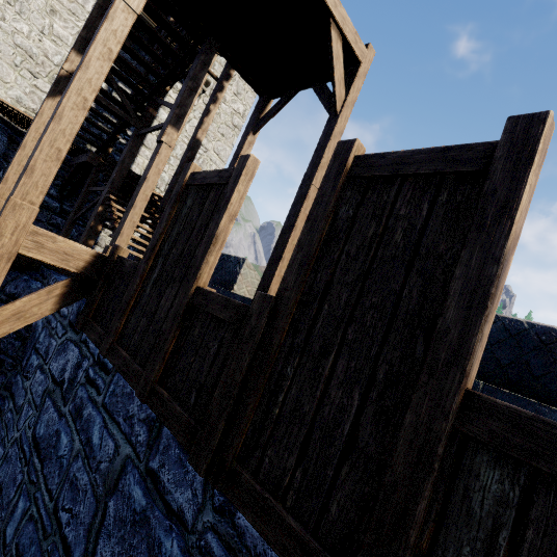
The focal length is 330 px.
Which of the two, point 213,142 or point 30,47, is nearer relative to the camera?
point 30,47

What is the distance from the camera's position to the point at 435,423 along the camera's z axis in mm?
1268

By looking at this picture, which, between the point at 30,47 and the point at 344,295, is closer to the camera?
the point at 344,295

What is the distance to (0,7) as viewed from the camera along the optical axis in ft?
33.3

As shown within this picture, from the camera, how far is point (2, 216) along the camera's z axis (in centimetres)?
338

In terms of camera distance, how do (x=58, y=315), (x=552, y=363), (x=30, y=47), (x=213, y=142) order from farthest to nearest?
(x=213, y=142) > (x=30, y=47) > (x=58, y=315) > (x=552, y=363)

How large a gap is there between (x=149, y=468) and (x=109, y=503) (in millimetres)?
532

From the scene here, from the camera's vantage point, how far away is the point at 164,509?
84.1 inches

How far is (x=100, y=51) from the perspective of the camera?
3712 millimetres

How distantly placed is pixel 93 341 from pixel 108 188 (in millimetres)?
6511

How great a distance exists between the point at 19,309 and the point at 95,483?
2148mm

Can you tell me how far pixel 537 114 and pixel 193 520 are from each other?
107 inches

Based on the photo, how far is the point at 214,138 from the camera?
52.1 feet

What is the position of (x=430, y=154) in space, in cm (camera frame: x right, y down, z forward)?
(79, -64, 173)

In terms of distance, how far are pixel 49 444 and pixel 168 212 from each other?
112 inches

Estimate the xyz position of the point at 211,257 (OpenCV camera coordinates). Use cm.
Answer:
(-56, -18, 276)

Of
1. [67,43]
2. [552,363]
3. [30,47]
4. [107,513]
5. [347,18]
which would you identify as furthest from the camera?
[67,43]

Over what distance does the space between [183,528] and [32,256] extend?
10.5 feet

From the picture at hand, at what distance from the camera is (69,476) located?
3.07m

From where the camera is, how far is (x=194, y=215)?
321cm

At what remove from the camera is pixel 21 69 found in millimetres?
10647

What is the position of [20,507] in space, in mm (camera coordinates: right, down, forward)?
(-2751, 2432, 3492)

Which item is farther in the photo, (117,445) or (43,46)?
(43,46)
